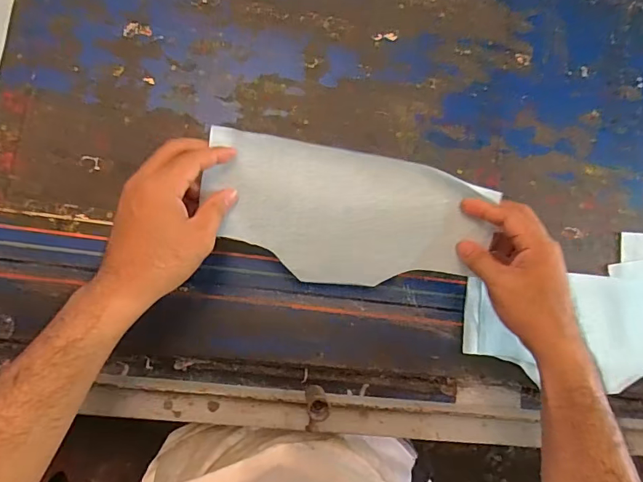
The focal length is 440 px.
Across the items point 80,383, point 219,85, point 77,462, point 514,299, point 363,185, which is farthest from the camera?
point 77,462

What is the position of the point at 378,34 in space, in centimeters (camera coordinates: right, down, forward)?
(6.6, -23.6, 50.2)

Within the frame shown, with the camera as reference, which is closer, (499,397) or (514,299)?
(514,299)

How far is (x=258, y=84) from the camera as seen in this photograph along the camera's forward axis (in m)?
0.48

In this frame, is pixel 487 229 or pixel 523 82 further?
pixel 523 82

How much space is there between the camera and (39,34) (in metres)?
0.46

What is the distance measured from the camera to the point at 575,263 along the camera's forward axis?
0.51m

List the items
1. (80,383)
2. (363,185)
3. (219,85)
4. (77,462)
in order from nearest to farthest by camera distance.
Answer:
(80,383) < (363,185) < (219,85) < (77,462)

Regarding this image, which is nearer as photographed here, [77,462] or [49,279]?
[49,279]

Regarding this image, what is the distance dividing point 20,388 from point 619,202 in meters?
0.61

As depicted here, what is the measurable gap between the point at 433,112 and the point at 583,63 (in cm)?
20.3

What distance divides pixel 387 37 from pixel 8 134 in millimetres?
410

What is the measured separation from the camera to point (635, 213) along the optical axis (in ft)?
1.68

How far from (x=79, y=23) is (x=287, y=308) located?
0.37 meters

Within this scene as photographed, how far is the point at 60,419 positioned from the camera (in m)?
0.33

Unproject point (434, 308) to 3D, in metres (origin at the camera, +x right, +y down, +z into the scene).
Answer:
(0.125, 0.075, 0.483)

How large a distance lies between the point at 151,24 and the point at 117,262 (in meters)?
0.28

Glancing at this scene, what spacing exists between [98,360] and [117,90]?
282 mm

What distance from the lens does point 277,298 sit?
0.47 m

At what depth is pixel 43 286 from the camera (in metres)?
0.44

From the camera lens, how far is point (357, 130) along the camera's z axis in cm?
49.4

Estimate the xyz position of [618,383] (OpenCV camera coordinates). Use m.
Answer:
(0.345, 0.165, 0.501)

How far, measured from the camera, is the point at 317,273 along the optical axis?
435 mm
